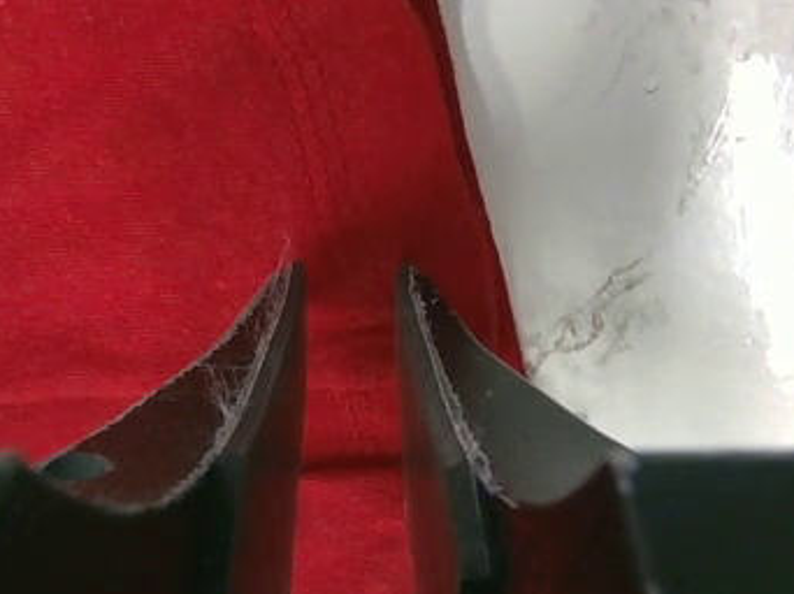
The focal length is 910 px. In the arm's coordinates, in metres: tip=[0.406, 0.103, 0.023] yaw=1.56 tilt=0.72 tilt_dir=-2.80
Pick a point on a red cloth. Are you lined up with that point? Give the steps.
Red cloth: at (35, 38)
Going straight down, the gripper lands at: (353, 288)
Error right in the image ≈ -0.057 m
Error up in the image ≈ 0.040 m
Image right, in the arm's axes = (cos(yaw), sin(yaw)) = (cos(1.56), sin(1.56)) = (0.011, 1.000)
Image up, in the arm's axes = (-sin(yaw), cos(yaw)) = (-1.000, 0.011)
Move = error right × image right + error up × image up = -0.057 × (0.011, 1.000) + 0.040 × (-1.000, 0.011) = (-0.041, -0.057) m
Target = tip + move = (0.406, 0.103) + (-0.041, -0.057) = (0.365, 0.046) m
Length of the move = √((-0.041)² + (-0.057)²) = 0.070 m
Lined up (within 0.02 m)? 0.070 ≥ 0.02, so no
